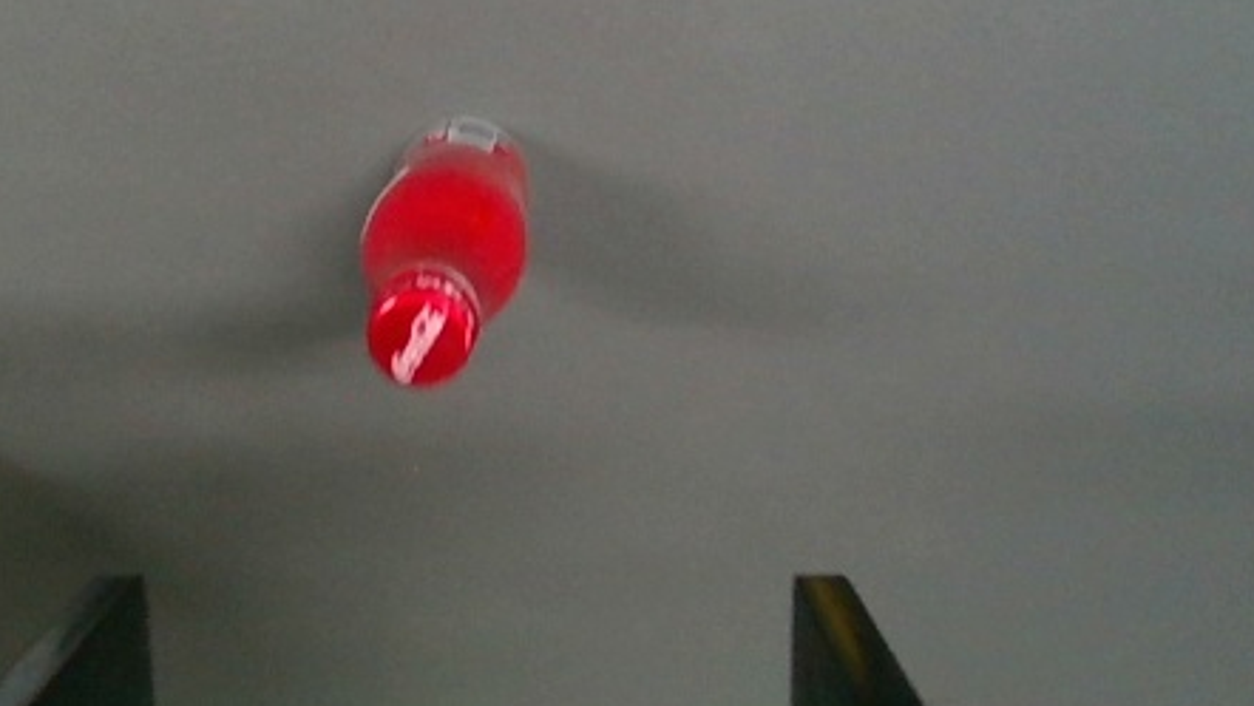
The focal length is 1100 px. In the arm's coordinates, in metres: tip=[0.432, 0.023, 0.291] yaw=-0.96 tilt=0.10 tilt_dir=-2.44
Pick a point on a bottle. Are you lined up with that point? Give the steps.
Bottle: pixel (444, 253)
Where the gripper would land: (486, 317)
Error right in the picture ≈ -0.012 m
Error up in the picture ≈ 0.012 m
Picture right, in the arm's axes = (cos(yaw), sin(yaw)) = (cos(-0.96), sin(-0.96)) = (0.574, -0.819)
Picture up, in the arm's axes = (-sin(yaw), cos(yaw)) = (0.819, 0.574)
Move = error right × picture right + error up × picture up = -0.012 × (0.574, -0.819) + 0.012 × (0.819, 0.574) = (0.003, 0.017) m
Goal = tip + move = (0.432, 0.023) + (0.003, 0.017) = (0.435, 0.040) m
Length of the move = √(0.003² + 0.017²) = 0.017 m
Lined up (within 0.02 m)? 0.017 < 0.02, so yes
